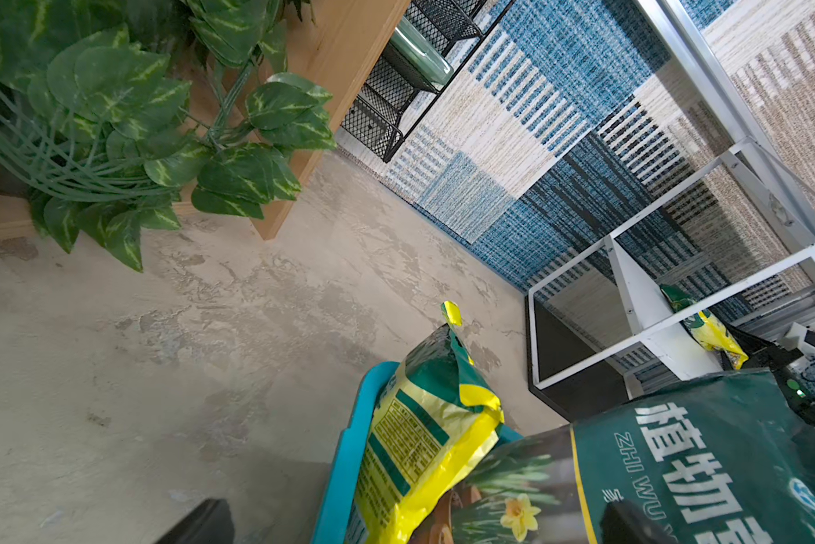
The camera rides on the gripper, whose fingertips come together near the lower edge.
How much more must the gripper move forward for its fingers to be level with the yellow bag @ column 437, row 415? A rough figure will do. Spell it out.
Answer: One hundred three millimetres.
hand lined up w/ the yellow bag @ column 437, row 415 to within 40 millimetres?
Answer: No.
